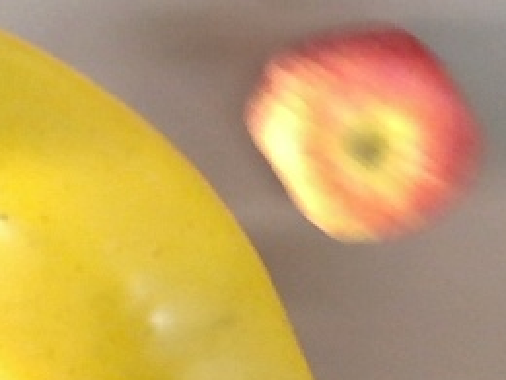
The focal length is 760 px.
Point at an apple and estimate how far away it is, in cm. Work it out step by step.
Position in the image: (359, 119)
Endpoints: (284, 184), (448, 75)
Span in the image = √((448 − 284)² + (184 − 75)²) = 197 px
True span ≈ 6.3 cm
Distance from the camera = focal length × true span ÷ span in the image = 760 × 6.3 ÷ 197 = 24.3 cm
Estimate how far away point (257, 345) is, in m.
0.10
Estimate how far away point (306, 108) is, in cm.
24.0
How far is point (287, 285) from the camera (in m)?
0.32
